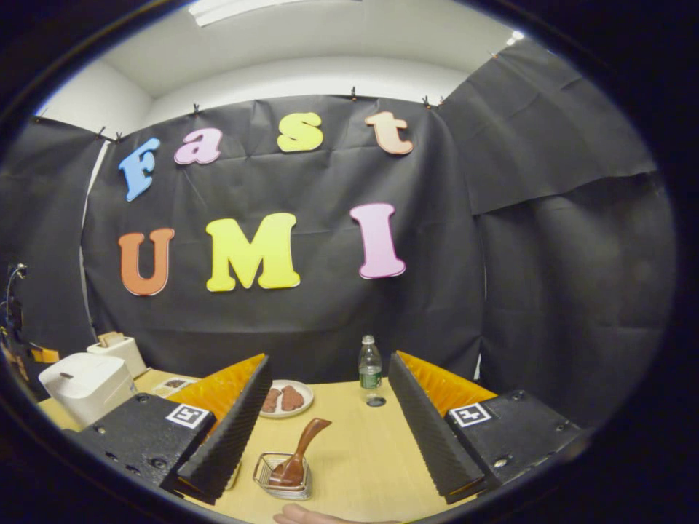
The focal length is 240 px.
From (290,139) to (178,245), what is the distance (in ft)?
2.270

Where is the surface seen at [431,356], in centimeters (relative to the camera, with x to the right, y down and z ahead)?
(35.0, 44.0, 85.8)

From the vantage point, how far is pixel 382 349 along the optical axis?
33.63 inches

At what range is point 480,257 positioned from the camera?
88.6cm

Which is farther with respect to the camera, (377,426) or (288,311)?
(288,311)

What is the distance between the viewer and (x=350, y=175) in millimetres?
879

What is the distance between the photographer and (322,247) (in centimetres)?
85.9

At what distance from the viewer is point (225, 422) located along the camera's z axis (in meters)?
0.062

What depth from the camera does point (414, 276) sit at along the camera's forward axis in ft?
2.922

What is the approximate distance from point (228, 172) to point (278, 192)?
0.822 ft

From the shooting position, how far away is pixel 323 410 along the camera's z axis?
504 millimetres

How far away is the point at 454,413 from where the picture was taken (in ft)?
0.216

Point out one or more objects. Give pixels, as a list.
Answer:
- cooker [86, 382]
- wooden spoon [301, 447]
- wire chopstick holder [281, 474]

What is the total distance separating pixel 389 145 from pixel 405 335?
2.991ft

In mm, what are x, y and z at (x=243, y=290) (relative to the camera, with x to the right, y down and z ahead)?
(-388, 120, 791)

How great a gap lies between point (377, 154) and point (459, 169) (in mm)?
391

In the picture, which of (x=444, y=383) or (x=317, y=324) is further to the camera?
(x=317, y=324)

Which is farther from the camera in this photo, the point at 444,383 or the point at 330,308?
the point at 330,308
